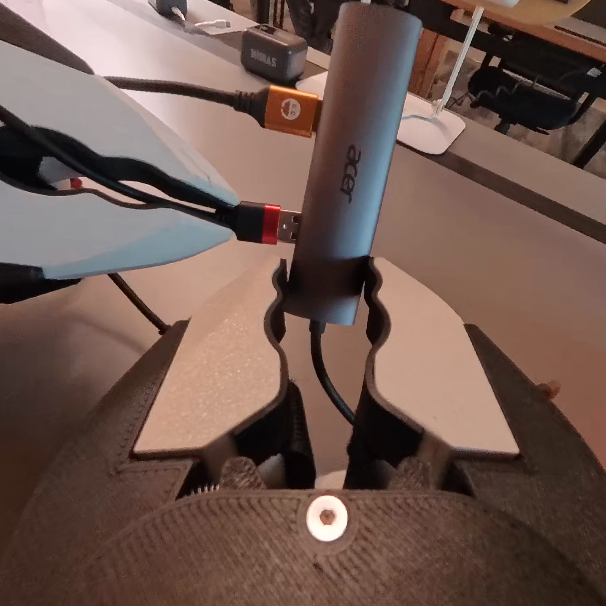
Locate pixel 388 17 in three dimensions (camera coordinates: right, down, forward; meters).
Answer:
(0.027, -0.090, 0.100)

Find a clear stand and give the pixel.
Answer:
(431, 128)

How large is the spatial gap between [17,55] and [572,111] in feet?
6.878

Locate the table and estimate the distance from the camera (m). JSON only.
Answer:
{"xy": [492, 273], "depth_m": 0.289}

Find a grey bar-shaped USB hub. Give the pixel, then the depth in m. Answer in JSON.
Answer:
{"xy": [354, 150], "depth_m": 0.114}

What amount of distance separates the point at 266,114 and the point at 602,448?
0.269 meters

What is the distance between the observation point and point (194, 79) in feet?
1.366

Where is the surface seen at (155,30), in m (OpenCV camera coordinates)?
(-0.213, -0.399, 0.490)

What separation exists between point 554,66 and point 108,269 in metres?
1.719

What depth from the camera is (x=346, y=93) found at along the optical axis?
109mm

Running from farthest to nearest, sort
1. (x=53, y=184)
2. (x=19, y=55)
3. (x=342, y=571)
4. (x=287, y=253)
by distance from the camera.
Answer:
(x=287, y=253), (x=53, y=184), (x=19, y=55), (x=342, y=571)

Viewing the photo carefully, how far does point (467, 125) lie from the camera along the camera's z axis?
485 mm

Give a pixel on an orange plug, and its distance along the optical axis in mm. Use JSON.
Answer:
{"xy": [293, 110], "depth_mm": 119}

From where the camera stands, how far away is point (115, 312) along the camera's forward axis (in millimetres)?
211

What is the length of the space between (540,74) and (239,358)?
5.695 feet

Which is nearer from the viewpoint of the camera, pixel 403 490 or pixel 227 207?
pixel 403 490

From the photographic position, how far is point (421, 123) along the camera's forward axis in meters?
0.450

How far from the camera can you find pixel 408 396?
0.240 feet

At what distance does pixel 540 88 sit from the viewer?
1.303 metres

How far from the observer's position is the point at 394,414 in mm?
70

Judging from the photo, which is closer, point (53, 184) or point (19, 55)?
point (19, 55)
